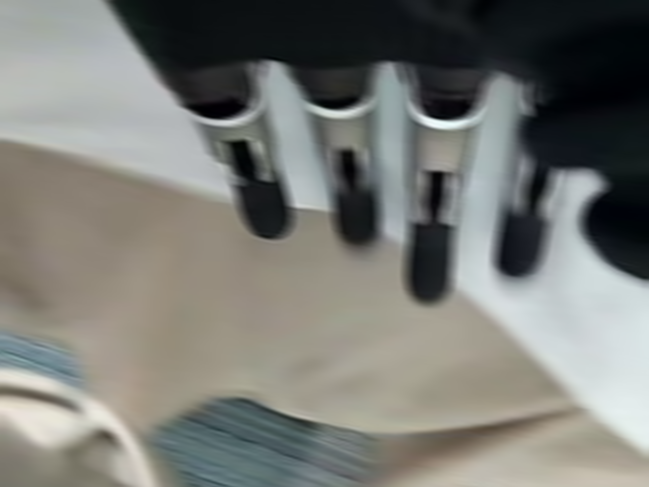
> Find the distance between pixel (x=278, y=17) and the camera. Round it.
8 cm
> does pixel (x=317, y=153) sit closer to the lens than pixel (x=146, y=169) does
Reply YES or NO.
YES
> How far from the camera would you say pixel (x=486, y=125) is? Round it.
13 cm
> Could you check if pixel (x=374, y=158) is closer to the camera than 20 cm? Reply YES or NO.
YES
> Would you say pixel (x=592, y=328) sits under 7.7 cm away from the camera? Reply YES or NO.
NO
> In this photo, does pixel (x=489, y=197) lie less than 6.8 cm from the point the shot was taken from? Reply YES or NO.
NO
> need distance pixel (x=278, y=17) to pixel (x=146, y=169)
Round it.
10 cm
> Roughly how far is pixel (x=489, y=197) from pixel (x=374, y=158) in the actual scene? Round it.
3 cm
